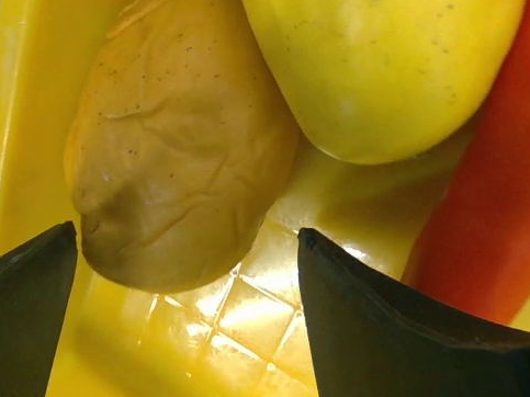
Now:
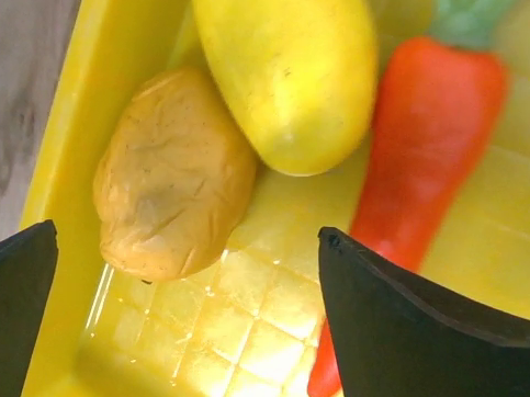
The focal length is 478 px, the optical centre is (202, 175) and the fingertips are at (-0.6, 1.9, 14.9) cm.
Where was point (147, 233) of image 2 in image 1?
[141, 239]
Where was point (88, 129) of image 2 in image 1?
[55, 72]
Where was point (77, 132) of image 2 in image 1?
[30, 81]
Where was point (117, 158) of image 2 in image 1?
[88, 130]
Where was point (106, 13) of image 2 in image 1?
out of view
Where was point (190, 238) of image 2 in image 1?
[203, 246]
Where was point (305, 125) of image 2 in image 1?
[394, 95]
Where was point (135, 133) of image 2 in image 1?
[110, 91]
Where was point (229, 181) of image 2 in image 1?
[260, 161]
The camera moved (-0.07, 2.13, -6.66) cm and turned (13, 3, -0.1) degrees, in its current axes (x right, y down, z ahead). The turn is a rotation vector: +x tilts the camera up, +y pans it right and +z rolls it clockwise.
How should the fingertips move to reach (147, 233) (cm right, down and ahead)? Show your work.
Same point in image 1: (141, 239)
Lens distortion: small
Without the rotation = (141, 239) rotated by (-13, -3, 0.1) degrees = (111, 356)
Disparity in y = 356 - 233 = 123 px
Pixels from centre = 356 - 175 = 181 px
Depth = (focal length · move down - pixels from centre · move ahead) / disparity = (478 · 2.13 - 181 · (-6.66)) / 123 = (1018.14 - (-1205.46)) / 123 = 2223.6 / 123 = 18.1 cm
Right of the camera = (x - centre x) · depth / focal length = (147 - 202) · 18.1 / 478 = -2.1 cm
Down from the camera = (y - centre y) · depth / focal length = (233 - 175) · 18.1 / 478 = 2.2 cm
Offset = (right, down, depth) - fingertips = (-2.1, 2.2, 18.1) - (-0.6, 1.9, 14.9) = (-1.5, 0.3, 3.2) cm
Is that point where the fingertips would close? no
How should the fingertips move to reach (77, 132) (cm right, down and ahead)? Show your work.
Same point in image 1: (30, 81)
Lens distortion: small
Without the rotation = (30, 81) rotated by (-13, -3, 0.1) degrees = (5, 190)
Disparity in x = 5 - 77 = -72 px
Pixels from centre = 5 - 202 = -197 px
Depth = (focal length · move right - pixels from centre · move ahead) / disparity = (478 · (-0.07) - (-197) · (-6.66)) / (-72) = (-33.46 - 1312.02) / (-72) = -1345.48 / (-72) = 18.7 cm
Right of the camera = (x - centre x) · depth / focal length = (77 - 202) · 18.7 / 478 = -4.9 cm
Down from the camera = (y - centre y) · depth / focal length = (132 - 175) · 18.7 / 478 = -1.7 cm
Offset = (right, down, depth) - fingertips = (-4.9, -1.7, 18.7) - (-0.6, 1.9, 14.9) = (-4.3, -3.6, 3.8) cm
Is that point where the fingertips would close? no
